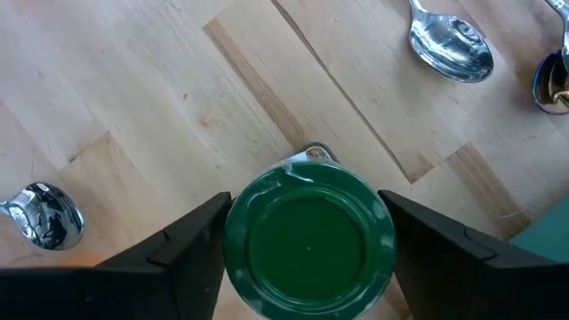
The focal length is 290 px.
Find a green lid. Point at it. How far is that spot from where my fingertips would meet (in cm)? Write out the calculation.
Where the fingertips would meet: at (311, 207), depth ≈ 10.9 cm
Green lid: at (308, 244), depth ≈ 7.3 cm
Ahead = object depth - fingertip depth = 7.3 - 10.9 = -3.6 cm
Right of the fingertips ≈ -0.4 cm
Down from the fingertips ≈ 0.3 cm
Total distance = sqrt(ahead^2 + right^2 + down^2) = sqrt((-3.6)^2 + (-0.4)^2 + 0.3^2) = 3.6 cm
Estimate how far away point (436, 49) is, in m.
0.16
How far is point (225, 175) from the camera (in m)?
0.18
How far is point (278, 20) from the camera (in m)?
0.17
